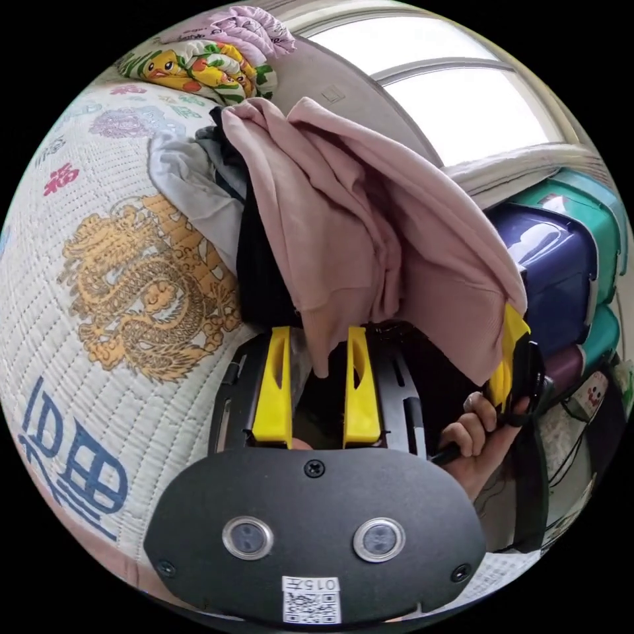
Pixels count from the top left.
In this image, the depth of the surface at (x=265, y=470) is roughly 0.04 m.
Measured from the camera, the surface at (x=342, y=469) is 0.04 m away.
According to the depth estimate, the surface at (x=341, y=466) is 0.05 m from the camera.
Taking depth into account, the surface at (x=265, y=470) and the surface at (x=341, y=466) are 0.02 m apart.
